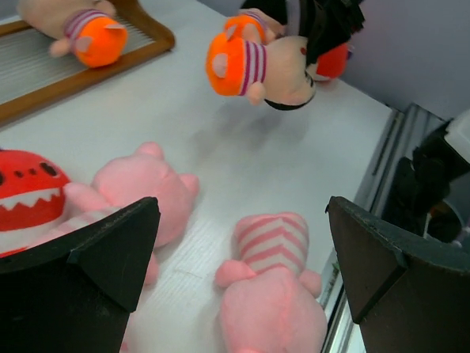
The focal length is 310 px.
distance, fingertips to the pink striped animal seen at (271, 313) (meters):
0.192
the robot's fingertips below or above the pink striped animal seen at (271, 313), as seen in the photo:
above
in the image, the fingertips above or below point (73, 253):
above
